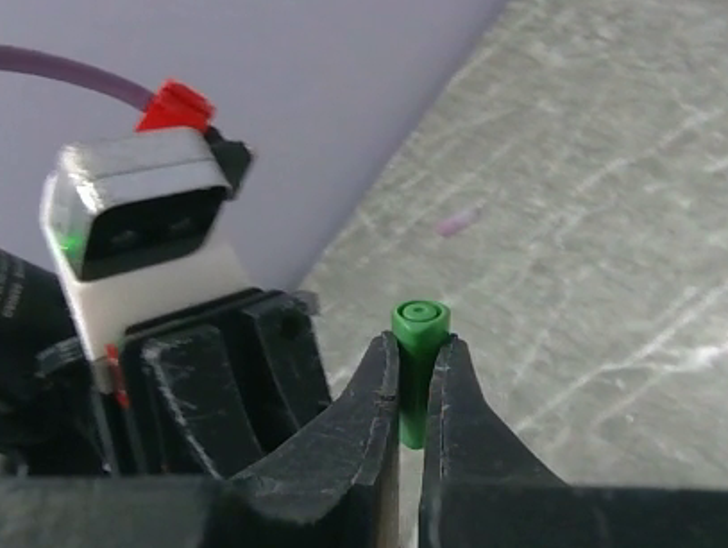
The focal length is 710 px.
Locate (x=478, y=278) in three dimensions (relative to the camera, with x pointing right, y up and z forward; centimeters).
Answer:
(9.3, -0.4, 56.1)

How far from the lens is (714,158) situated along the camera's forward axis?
0.448 m

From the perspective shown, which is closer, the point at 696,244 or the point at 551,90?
the point at 696,244

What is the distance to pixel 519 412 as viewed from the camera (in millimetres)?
482

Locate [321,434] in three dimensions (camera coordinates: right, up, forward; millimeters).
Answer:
(-5, -21, 94)

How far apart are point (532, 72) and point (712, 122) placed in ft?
0.639

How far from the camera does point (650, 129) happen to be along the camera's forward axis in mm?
497

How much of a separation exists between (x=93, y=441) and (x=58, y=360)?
3.4 cm

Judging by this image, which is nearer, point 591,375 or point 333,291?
point 591,375

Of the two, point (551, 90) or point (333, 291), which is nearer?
point (551, 90)

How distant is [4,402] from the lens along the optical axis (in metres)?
0.275

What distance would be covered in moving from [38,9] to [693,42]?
49.6 centimetres

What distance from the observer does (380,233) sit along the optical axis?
0.676 meters

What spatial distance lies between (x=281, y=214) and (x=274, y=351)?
0.503 m

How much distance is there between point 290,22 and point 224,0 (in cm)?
6.1

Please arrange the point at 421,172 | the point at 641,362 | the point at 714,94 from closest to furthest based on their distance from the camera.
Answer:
the point at 641,362, the point at 714,94, the point at 421,172

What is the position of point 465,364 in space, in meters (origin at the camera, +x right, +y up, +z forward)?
(0.018, -0.016, 0.124)

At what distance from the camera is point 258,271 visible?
0.743m

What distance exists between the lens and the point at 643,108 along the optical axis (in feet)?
1.670

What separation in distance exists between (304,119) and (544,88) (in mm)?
232

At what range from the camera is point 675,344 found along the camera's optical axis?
41.8cm

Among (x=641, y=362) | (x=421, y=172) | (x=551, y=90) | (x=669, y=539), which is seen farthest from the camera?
(x=421, y=172)

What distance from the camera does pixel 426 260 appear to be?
0.614 m
